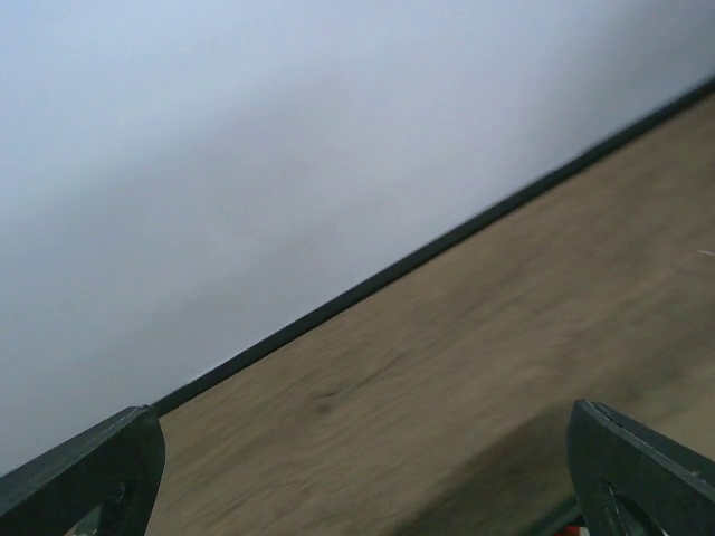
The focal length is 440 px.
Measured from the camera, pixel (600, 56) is 19 inches away.
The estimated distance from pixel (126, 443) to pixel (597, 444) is 3 inches.
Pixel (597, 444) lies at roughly 3 inches from the camera.
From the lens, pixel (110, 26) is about 10 inches away.
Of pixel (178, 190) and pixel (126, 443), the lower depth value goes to pixel (126, 443).
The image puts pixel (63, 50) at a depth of 10 inches.
